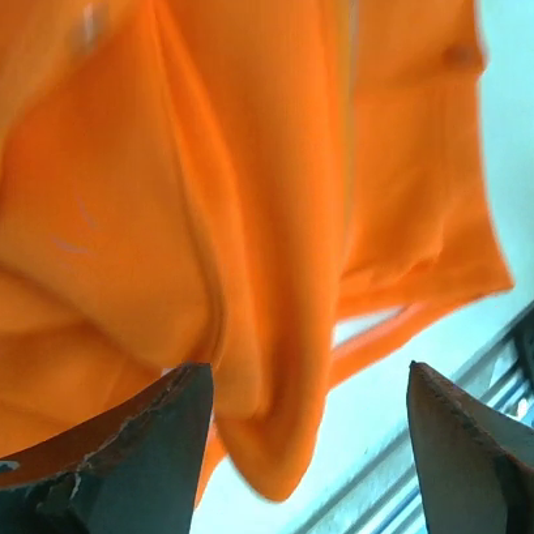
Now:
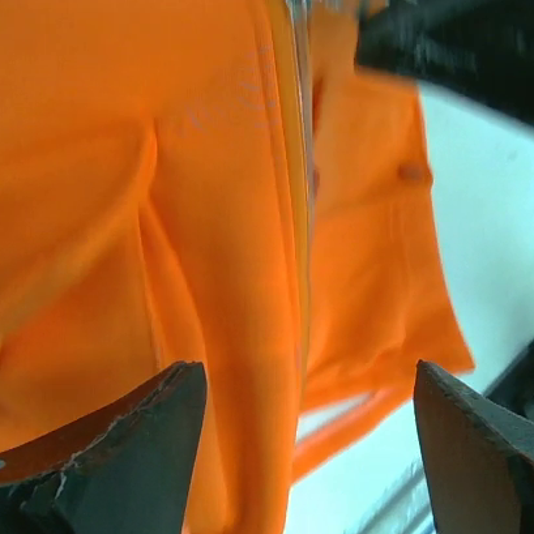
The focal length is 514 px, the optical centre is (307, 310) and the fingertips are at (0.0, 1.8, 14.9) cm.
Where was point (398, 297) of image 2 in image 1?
[439, 202]
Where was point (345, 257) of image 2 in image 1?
[385, 151]
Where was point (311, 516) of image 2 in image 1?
[337, 430]
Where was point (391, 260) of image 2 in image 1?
[433, 160]
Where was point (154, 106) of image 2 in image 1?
out of view
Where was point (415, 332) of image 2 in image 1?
[454, 244]
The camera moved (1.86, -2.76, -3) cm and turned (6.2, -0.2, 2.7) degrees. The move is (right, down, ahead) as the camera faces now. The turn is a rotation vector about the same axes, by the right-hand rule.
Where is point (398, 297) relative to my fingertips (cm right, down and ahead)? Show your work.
Match in image 1: (439, 202)
Lens distortion: small
Corrected for the turn = (439, 202) rotated by (-6.2, 0.2, -2.7) degrees = (435, 253)
Shift in y = 253 − 297 = -44 px
Pixels from centre = 253 − 310 = -57 px
Depth = (focal length × move down − pixels from centre × move ahead) / shift = (514 × (-2.76) − (-57) × (-3)) / (-44) = (-1418.64 − 171) / (-44) = -1589.64 / (-44) = 36.1 cm
Right of the camera = (x − centre x) × depth / focal length = (398 − 307) × 36.1 / 514 = 6.4 cm
Down from the camera = (y − centre y) × depth / focal length = (297 − 310) × 36.1 / 514 = -0.9 cm
From the fingertips = (right, down, depth) − fingertips = (6.4, -0.9, 36.1) − (0.0, 1.8, 14.9) = (6.4, -2.7, 21.2) cm
If I closed now, would that point be between the fingertips? no
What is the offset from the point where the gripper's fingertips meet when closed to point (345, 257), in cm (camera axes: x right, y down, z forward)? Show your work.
Match in image 1: (385, 151)
Lens distortion: small
Corrected for the turn = (385, 151) rotated by (-6.2, 0.2, -2.7) degrees = (379, 207)
Shift in y = 207 − 257 = -50 px
Pixels from centre = 207 − 310 = -103 px
Depth = (focal length × move down − pixels from centre × move ahead) / shift = (514 × (-2.76) − (-103) × (-3)) / (-50) = (-1418.64 − 309) / (-50) = -1727.64 / (-50) = 34.6 cm
Right of the camera = (x − centre x) × depth / focal length = (345 − 307) × 34.6 / 514 = 2.6 cm
Down from the camera = (y − centre y) × depth / focal length = (257 − 310) × 34.6 / 514 = -3.6 cm
From the fingertips = (right, down, depth) − fingertips = (2.6, -3.6, 34.6) − (0.0, 1.8, 14.9) = (2.6, -5.4, 19.7) cm
If I closed now, would that point be between the fingertips? no
